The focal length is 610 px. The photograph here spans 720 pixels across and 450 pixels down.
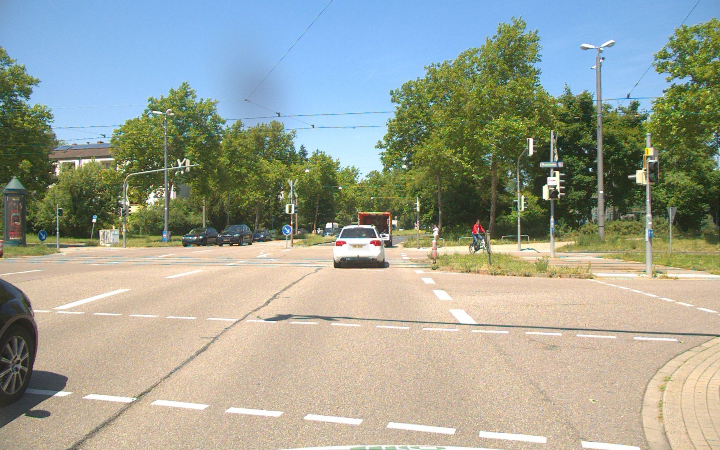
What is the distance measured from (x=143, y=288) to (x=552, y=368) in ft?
34.3

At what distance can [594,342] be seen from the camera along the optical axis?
7535 millimetres

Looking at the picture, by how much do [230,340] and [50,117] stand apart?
5078 centimetres

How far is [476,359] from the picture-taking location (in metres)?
6.72

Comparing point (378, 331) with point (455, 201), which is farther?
point (455, 201)

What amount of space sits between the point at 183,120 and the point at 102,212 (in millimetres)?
20688

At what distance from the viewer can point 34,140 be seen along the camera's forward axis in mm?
50066

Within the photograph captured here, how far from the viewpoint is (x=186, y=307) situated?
10.8 m

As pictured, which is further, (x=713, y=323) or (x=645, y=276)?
(x=645, y=276)

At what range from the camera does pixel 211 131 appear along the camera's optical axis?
5863cm

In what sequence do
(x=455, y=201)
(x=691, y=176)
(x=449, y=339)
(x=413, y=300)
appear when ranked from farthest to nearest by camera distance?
(x=455, y=201) > (x=691, y=176) > (x=413, y=300) > (x=449, y=339)

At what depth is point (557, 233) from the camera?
4608 cm

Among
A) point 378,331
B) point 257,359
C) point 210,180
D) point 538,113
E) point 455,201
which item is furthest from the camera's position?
point 210,180

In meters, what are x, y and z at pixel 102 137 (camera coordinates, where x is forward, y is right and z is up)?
(28.25, -12.28, 3.74)

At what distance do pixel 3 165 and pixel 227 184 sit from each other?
19.5 meters

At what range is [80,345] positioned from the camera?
25.1 ft

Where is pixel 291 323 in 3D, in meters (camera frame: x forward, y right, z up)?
(8.94, -1.09, -1.44)

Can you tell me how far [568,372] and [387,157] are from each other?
149 ft

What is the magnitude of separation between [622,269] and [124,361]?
50.8ft

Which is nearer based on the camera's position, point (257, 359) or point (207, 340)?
point (257, 359)

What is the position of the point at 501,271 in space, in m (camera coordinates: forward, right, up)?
(16.92, 3.80, -1.33)

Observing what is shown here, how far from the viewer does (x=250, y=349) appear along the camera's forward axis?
289 inches

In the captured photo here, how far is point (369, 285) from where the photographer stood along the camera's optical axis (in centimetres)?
1431
